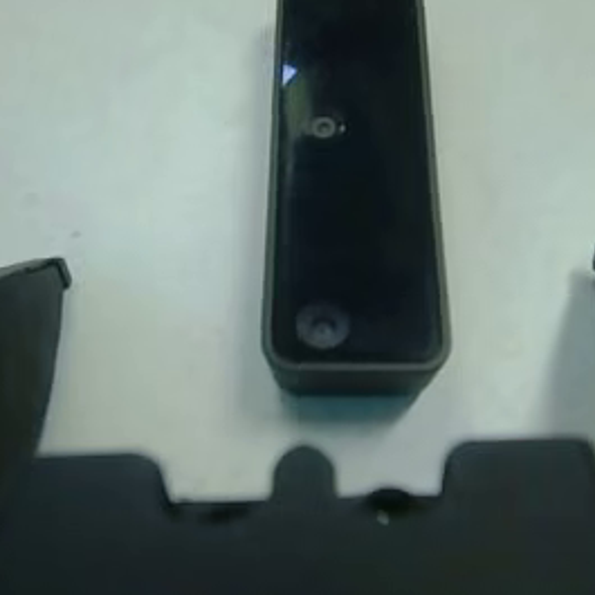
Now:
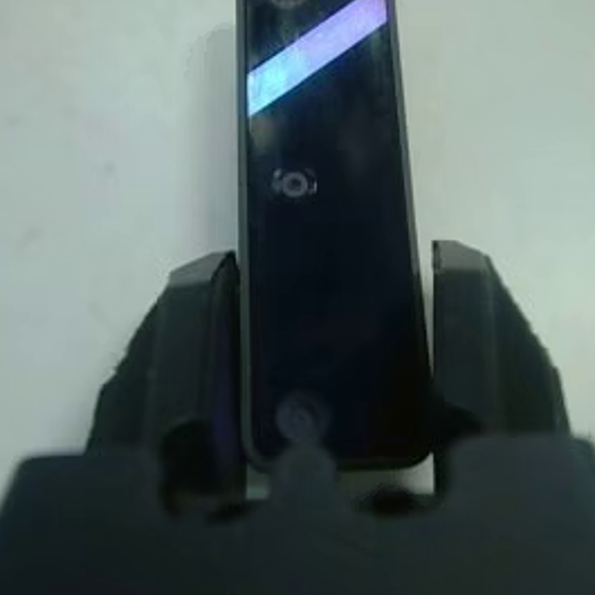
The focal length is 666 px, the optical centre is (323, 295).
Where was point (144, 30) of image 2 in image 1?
[83, 109]
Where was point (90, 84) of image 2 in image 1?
[42, 168]
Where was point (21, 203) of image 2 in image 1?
out of view
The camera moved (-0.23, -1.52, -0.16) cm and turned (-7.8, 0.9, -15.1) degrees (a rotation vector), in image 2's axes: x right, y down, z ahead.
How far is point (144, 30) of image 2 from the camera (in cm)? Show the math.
Same point in image 1: (83, 109)
Lens distortion: small
Corrected for the turn = (83, 109) rotated by (7.8, -0.9, 15.1) degrees = (130, -56)
Shift in y = -56 − 30 = -86 px
Pixels from centre = -56 − 295 = -351 px
Depth = (focal length × move down − pixels from centre × move ahead) / shift = (666 × (-1.52) − (-351) × (-0.16)) / (-86) = (-1012.32 − 56.16) / (-86) = -1068.48 / (-86) = 12.4 cm
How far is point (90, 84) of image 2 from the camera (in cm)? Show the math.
Same point in image 1: (42, 168)
Lens distortion: small
Corrected for the turn = (42, 168) rotated by (7.8, -0.9, 15.1) degrees = (74, -4)
Shift in y = -4 − 84 = -88 px
Pixels from centre = -4 − 295 = -299 px
Depth = (focal length × move down − pixels from centre × move ahead) / shift = (666 × (-1.52) − (-299) × (-0.16)) / (-88) = (-1012.32 − 47.84) / (-88) = -1060.16 / (-88) = 12.0 cm
